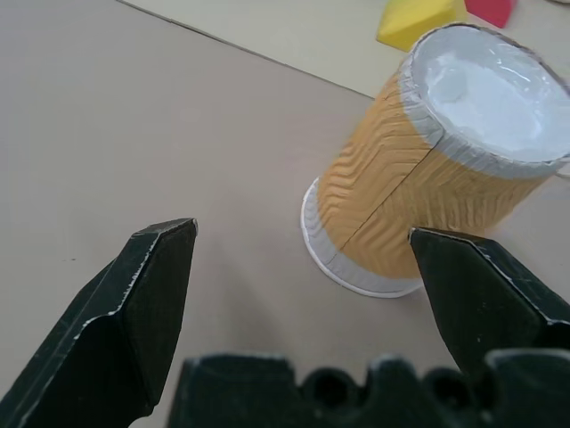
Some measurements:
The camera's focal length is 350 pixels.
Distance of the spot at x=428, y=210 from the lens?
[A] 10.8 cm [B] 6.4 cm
A
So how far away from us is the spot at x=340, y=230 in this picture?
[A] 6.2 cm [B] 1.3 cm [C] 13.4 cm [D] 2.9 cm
C
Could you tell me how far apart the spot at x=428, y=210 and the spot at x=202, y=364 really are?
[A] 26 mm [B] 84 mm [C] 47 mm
B
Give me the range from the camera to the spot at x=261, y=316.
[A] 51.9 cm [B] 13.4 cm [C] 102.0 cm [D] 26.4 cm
B
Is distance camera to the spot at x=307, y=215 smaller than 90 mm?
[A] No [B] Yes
A
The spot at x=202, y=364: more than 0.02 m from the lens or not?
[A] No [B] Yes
B
